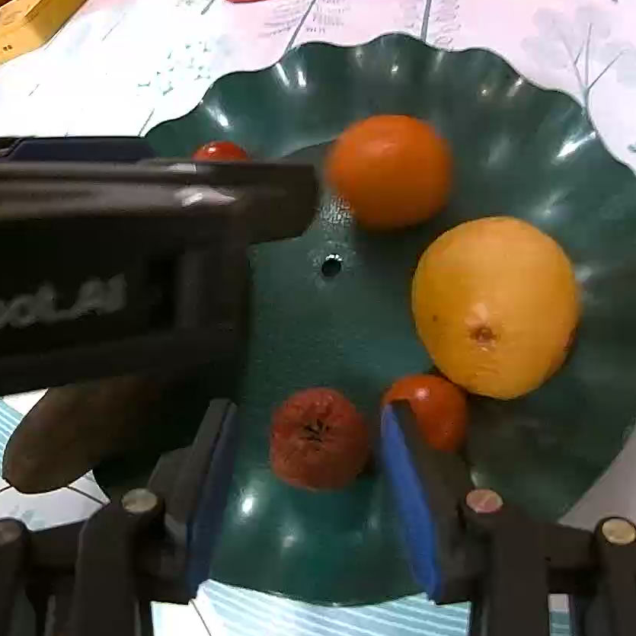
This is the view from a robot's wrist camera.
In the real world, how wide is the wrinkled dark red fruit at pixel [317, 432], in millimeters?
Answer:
Looks like 30 millimeters.
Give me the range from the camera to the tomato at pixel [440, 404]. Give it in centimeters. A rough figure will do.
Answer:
It's 13 centimeters away.
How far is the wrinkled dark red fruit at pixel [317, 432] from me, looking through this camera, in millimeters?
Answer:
133 millimeters, roughly.
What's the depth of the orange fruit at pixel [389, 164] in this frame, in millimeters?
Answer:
The orange fruit at pixel [389, 164] sits about 152 millimeters away.
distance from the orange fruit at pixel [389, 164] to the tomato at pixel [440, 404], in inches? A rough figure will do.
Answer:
Looks like 3 inches.
